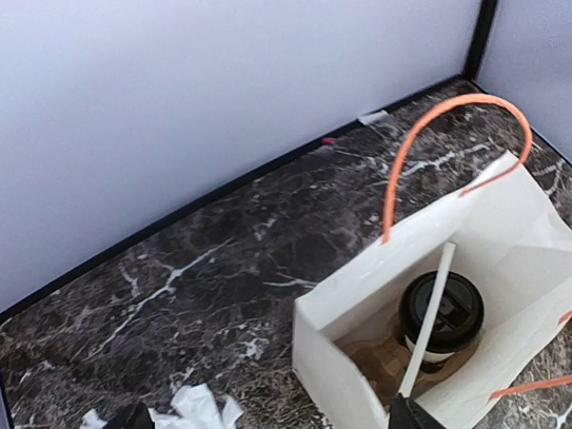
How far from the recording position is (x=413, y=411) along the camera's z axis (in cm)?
8.3

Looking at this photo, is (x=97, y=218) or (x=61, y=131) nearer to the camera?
(x=61, y=131)

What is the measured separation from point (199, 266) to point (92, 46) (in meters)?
0.33

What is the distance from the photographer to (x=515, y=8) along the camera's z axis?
0.59 meters

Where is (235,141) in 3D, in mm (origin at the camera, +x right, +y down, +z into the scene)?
(-79, -115, 561)

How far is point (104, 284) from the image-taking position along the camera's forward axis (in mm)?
504

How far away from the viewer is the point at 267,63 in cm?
48.8

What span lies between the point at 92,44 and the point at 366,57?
1.447 ft

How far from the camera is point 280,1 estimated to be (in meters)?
0.43

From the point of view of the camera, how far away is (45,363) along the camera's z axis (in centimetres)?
43.1

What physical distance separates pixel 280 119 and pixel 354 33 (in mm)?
190

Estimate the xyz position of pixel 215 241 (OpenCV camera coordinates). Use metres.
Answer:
(-0.106, 0.041, 0.536)

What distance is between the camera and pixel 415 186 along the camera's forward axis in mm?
576

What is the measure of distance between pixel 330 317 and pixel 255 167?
0.45 m

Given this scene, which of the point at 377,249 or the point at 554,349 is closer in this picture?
the point at 377,249

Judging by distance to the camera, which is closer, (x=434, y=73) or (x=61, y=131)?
(x=61, y=131)

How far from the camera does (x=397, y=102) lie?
718 millimetres

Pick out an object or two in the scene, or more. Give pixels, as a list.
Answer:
- takeout coffee (441, 312)
